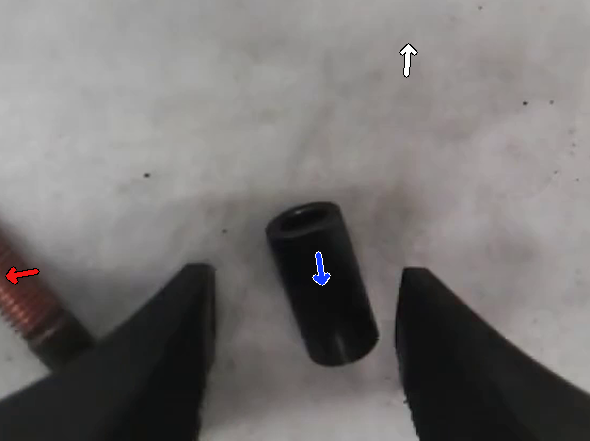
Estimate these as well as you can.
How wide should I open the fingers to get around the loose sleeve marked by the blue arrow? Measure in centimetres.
1.7 centimeters
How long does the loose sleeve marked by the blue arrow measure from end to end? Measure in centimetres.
3.6 centimeters
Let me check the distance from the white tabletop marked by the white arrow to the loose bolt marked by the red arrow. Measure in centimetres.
10.0 centimeters
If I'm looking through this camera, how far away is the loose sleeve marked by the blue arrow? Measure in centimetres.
11.1 centimeters
